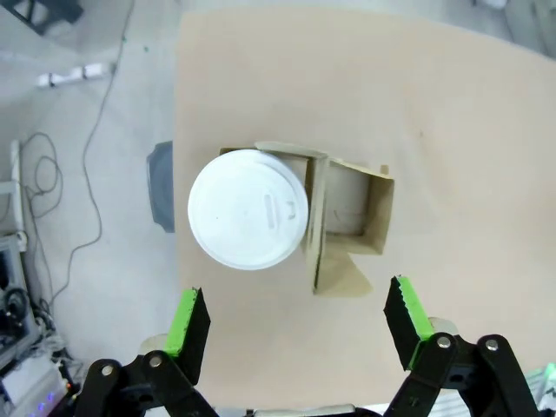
Of the point at (436, 56) and the point at (37, 397), is the latter farther from the camera?
Yes
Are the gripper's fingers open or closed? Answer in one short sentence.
The gripper is open, with its fingers spread wide apart.
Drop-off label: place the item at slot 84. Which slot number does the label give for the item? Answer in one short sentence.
The label gives slot 84.
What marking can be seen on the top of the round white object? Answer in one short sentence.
It has a small, narrow raised mark to the right of its centre.
Give me the depth of the spot at (380, 213). (in inches) Use a full sentence.
Looking through the camera, the spot at (380, 213) is about 13.3 inches away.
Tell me how far into the scene the point at (466, 91) sits, measured from the camera. (in inches) Use a full sentence.
In camera coordinates, the point at (466, 91) has a depth of 14.4 inches.
Where along the depth axis is the point at (495, 88), counting from the camera in inches? Use a full sentence.
Measured from the camera, the point at (495, 88) is 14.3 inches away.
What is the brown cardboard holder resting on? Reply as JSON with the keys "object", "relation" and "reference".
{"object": "cardboard holder", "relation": "on", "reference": "table"}
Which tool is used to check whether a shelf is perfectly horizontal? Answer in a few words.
A spirit level
